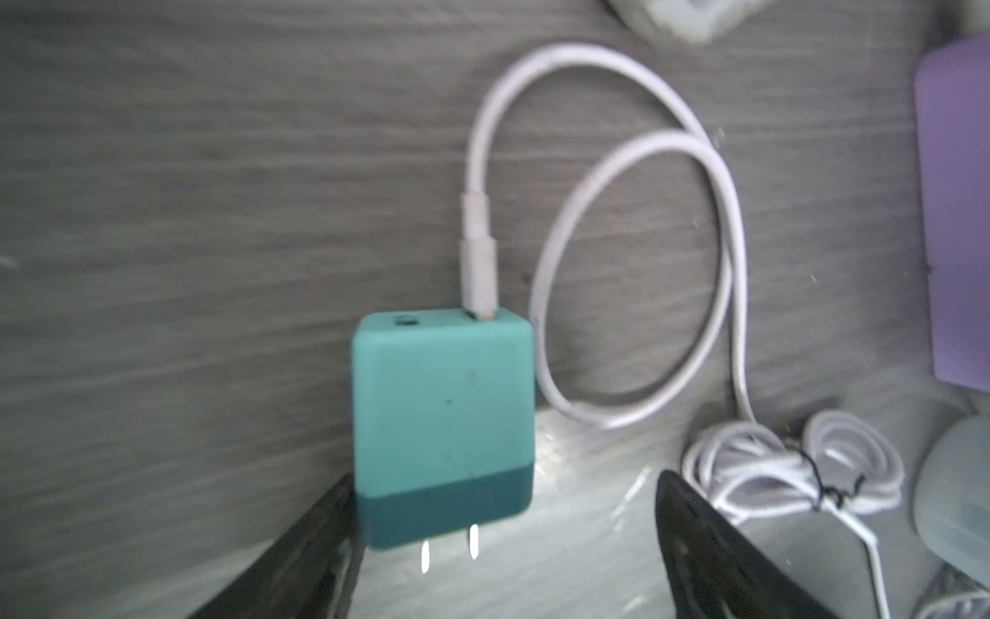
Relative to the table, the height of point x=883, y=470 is 22 millimetres.
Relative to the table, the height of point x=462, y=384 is 26 millimetres.
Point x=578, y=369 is 0 millimetres above the table.
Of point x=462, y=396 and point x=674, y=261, point x=674, y=261 is lower.
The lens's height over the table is 93 millimetres.
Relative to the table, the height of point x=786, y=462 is 17 millimetres.
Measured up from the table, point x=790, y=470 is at 18 millimetres.
